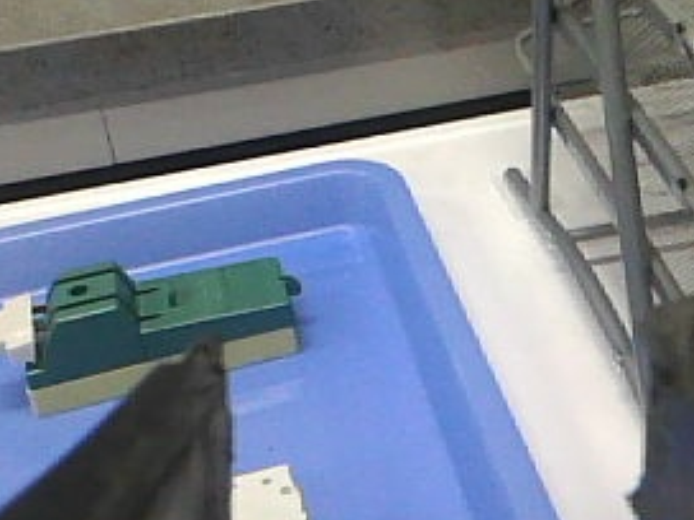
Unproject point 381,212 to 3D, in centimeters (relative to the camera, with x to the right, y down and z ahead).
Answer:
(1.8, -2.4, 64.3)

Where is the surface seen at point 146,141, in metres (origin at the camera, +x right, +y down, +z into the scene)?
(-0.119, -0.071, 0.751)

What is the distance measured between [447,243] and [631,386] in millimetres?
154

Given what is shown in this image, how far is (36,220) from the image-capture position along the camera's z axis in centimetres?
66.1

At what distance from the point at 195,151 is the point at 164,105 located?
0.120 ft

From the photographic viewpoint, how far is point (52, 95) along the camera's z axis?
720 millimetres

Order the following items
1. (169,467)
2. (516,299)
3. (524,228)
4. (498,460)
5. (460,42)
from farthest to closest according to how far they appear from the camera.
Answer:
(460,42)
(524,228)
(516,299)
(498,460)
(169,467)

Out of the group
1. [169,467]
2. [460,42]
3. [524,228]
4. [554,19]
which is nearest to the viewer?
[169,467]

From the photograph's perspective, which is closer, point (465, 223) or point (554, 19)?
point (554, 19)

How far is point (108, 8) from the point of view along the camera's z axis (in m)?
0.729

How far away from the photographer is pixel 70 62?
70.7 cm

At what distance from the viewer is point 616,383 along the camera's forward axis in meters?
0.542

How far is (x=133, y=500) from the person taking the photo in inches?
3.60

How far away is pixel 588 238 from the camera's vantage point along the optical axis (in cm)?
61.2

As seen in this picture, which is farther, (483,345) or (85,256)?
(85,256)

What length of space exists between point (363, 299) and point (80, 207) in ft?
0.670

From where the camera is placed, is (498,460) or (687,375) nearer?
(687,375)

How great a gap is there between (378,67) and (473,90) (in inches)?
2.49

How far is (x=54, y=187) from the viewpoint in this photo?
2.496 feet

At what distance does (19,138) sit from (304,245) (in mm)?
196

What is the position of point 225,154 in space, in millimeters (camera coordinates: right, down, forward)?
(-74, -65, 764)

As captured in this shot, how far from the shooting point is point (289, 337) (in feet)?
1.901

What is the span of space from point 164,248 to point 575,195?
8.52 inches
